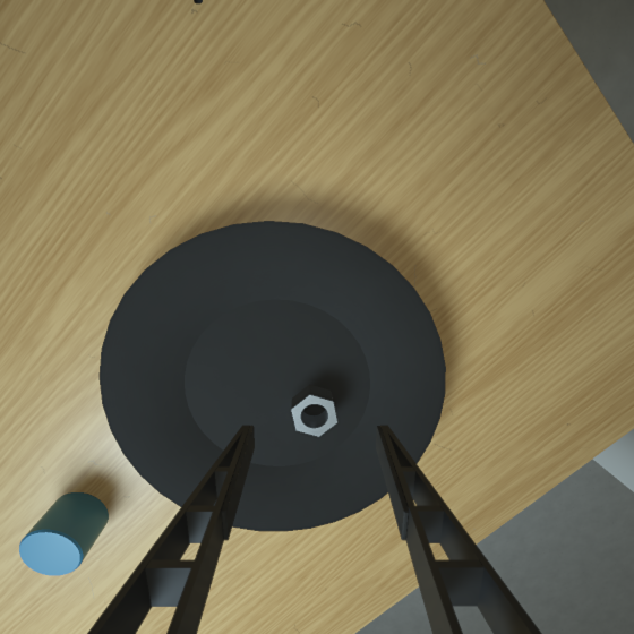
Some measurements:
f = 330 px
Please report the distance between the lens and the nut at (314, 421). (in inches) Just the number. 8.1
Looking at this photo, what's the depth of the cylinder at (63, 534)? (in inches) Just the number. 7.8
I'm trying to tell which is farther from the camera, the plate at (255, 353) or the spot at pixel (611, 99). spot at pixel (611, 99)
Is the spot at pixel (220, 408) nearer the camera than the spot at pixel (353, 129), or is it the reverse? spot at pixel (353, 129)
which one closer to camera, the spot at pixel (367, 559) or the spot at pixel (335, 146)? spot at pixel (335, 146)
